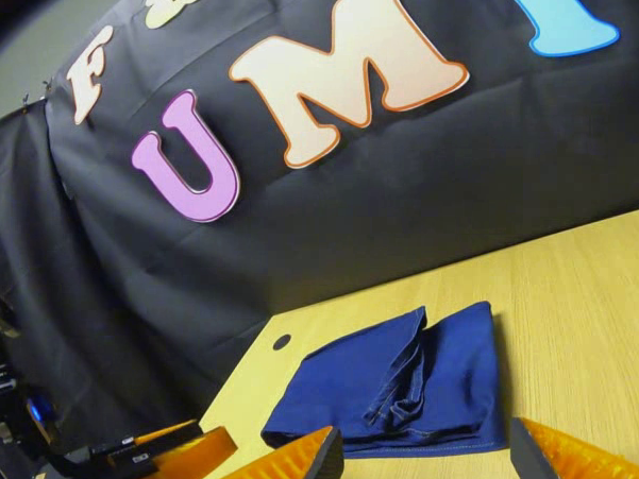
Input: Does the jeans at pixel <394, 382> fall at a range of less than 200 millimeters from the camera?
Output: No.
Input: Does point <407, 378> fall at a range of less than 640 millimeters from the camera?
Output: Yes.
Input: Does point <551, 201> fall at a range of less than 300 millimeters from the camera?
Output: No.
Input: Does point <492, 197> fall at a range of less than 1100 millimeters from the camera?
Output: Yes.
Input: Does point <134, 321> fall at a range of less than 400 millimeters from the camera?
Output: No.
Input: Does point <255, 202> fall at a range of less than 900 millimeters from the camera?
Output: Yes.
